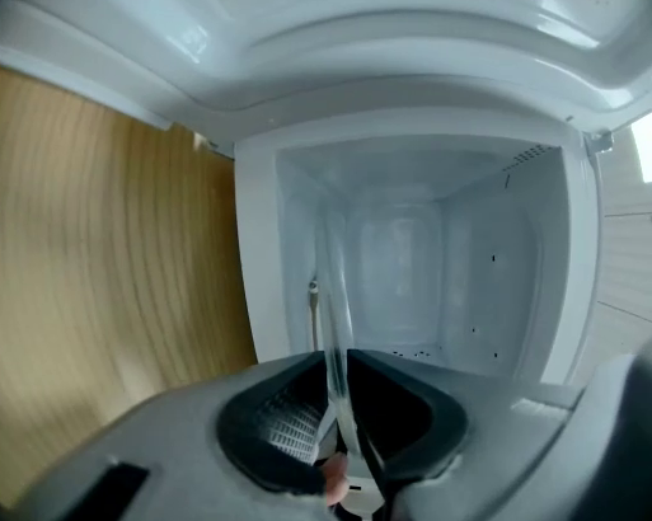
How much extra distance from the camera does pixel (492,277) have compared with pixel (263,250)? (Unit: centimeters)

8.8 centimetres.

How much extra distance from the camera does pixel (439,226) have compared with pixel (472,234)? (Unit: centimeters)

7.9 centimetres.

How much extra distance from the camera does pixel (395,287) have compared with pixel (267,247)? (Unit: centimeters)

23.5 centimetres.

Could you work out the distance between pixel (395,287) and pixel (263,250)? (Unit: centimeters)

29.2 centimetres.

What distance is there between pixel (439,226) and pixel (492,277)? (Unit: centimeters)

14.4 centimetres.

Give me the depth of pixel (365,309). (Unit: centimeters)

35.7 centimetres.

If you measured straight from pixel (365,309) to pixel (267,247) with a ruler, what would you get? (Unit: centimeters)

29.2 centimetres.

